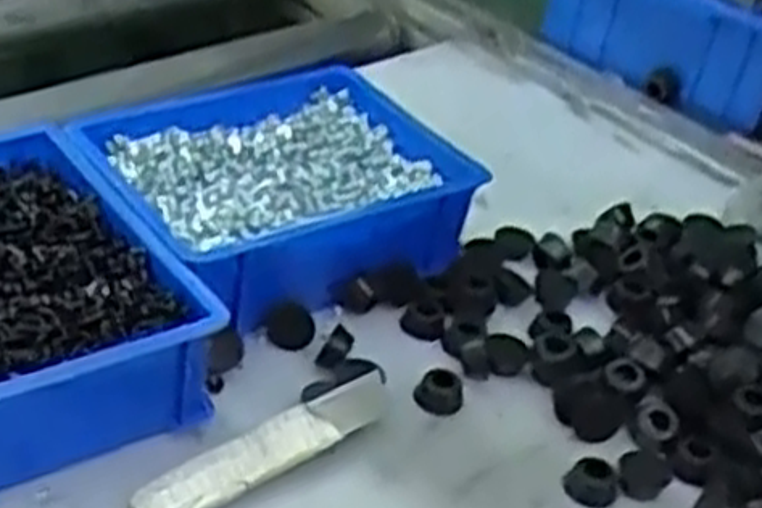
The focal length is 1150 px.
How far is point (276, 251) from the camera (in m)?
0.62
